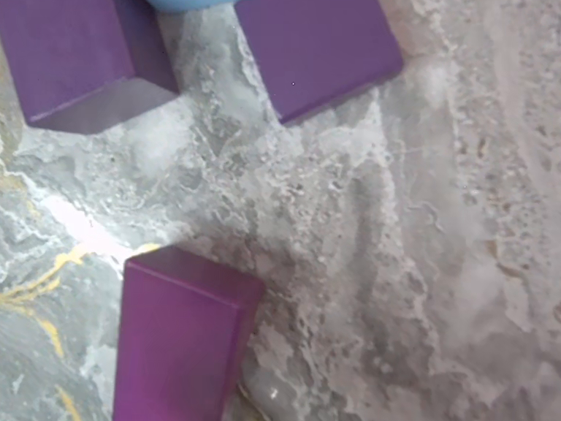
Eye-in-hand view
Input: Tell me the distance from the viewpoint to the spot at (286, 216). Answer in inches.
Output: 5.2in.
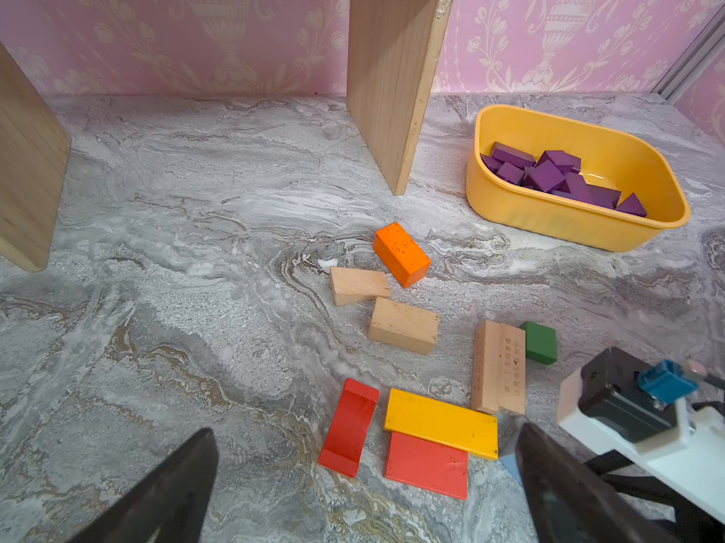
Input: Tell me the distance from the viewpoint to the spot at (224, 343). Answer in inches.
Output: 11.0in.
